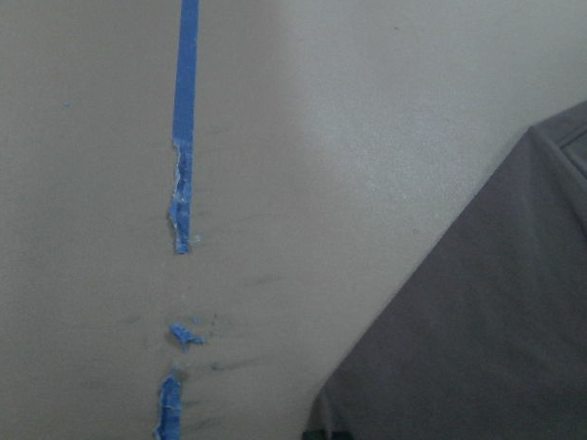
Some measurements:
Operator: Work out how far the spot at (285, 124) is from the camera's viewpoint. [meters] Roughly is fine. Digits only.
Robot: 0.22
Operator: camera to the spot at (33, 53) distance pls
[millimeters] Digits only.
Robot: 234
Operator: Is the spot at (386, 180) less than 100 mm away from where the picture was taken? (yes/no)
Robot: No.
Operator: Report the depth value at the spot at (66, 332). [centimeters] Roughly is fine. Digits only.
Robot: 17
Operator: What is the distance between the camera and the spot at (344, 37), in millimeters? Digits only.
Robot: 259
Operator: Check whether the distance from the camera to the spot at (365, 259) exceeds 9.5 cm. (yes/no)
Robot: Yes.
